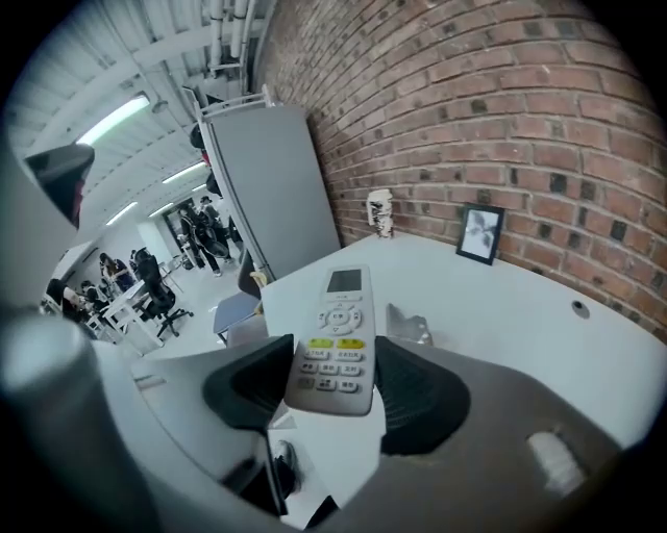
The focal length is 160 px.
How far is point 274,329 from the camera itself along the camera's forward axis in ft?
1.11

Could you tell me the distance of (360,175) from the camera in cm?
67.7

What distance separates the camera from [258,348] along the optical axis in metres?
0.07

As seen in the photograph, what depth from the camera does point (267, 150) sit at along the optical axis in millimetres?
655

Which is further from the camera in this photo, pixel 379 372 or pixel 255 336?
pixel 255 336

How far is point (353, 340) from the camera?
0.09 m

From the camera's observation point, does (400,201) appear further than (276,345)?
Yes

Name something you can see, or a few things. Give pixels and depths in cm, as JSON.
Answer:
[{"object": "metal clip", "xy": [410, 327], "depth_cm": 22.3}, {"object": "white remote control", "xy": [336, 337], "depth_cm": 9.1}]

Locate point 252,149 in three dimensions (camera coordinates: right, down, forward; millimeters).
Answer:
(-383, -542, 620)

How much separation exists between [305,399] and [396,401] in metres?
0.05

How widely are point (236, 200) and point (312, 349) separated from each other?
2.656 ft

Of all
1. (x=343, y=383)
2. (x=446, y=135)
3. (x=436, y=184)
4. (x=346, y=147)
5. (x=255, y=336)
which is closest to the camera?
(x=343, y=383)

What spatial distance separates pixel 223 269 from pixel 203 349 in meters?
2.22

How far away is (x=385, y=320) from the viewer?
29.0 centimetres

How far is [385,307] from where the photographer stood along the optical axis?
31.7cm

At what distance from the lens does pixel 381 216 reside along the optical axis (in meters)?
0.54

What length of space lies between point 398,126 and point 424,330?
0.58 metres

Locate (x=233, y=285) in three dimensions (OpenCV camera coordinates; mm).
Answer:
(-1579, 400, 2288)
